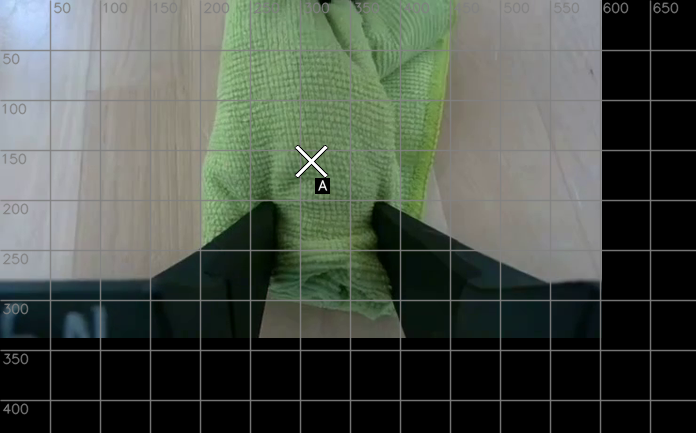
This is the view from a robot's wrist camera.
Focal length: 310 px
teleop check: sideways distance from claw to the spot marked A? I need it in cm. 0.7 cm to the left
